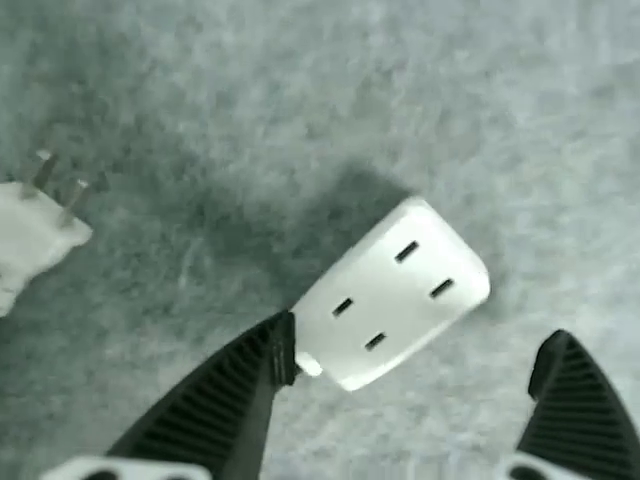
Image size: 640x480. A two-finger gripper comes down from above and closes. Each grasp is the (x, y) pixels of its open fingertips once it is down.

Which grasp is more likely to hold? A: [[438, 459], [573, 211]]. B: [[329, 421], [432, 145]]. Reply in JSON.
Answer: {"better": "B", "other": "misses"}

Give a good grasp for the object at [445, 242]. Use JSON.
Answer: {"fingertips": [[306, 228], [439, 364]]}

